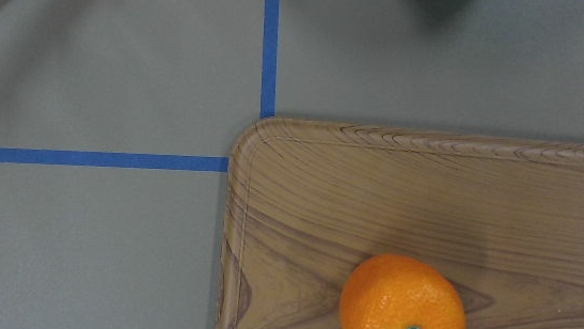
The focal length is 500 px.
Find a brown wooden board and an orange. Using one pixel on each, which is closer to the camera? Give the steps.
Brown wooden board: at (326, 196), depth ≈ 32.4 cm
Orange: at (403, 316), depth ≈ 27.8 cm
Compare the depths: 27.8 < 32.4
Closer: orange
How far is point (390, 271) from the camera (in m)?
0.29
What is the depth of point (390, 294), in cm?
28.2
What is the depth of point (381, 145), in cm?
32.3
